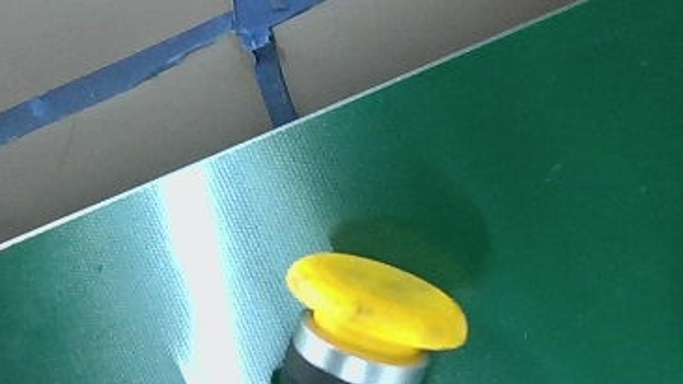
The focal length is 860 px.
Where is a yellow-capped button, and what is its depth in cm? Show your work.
Position in the image: (372, 308)
Edges: (286, 281), (465, 340)
Span in pixels = √((465 − 286)² + (340 − 281)²) = 188 px
Actual span ≈ 4.2 cm
Depth = focal length × actual span ÷ span in pixels = 860 × 4.2 ÷ 188 = 19.2 cm
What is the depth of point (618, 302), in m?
0.186
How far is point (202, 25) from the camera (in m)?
0.269
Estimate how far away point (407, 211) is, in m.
0.194
